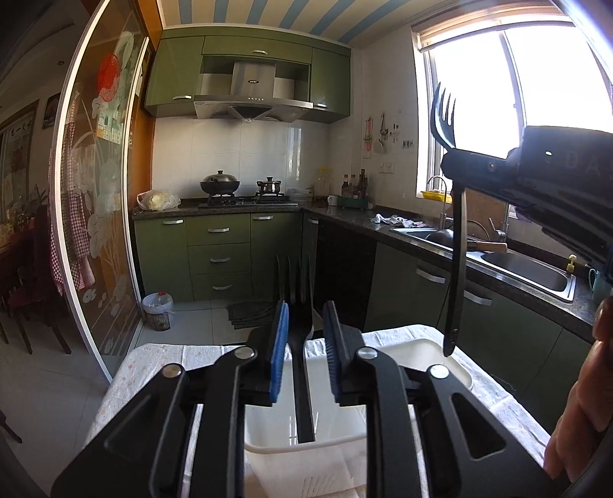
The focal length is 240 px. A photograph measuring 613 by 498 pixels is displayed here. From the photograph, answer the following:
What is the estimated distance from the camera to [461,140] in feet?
3.732

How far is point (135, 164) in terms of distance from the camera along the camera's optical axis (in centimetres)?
137.5

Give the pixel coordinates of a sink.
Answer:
[517,264]

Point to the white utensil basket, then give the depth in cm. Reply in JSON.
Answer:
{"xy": [307, 450], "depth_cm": 7.9}

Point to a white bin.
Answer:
(422, 360)

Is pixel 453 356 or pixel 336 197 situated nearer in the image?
pixel 453 356

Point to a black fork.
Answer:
[298, 345]

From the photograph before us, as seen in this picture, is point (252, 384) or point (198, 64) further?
point (198, 64)

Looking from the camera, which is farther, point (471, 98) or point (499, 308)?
point (471, 98)

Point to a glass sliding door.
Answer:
[96, 211]

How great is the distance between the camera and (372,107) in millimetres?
1685

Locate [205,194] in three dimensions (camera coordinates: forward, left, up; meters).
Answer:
(2.017, 0.924, 0.530)

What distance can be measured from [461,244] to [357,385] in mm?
87

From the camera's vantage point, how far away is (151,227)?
141.6cm

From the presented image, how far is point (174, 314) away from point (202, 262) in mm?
499

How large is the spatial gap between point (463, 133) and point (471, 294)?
1.163 metres

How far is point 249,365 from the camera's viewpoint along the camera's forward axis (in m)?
0.074

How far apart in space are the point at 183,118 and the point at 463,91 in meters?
2.285

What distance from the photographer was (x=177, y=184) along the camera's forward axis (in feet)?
6.185

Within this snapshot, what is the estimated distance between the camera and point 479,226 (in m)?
0.904

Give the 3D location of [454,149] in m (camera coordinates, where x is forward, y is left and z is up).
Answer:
(0.105, -0.085, 0.057)

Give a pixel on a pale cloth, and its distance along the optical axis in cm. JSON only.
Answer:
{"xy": [146, 368], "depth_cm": 27.8}

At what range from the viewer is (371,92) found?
165.4 centimetres
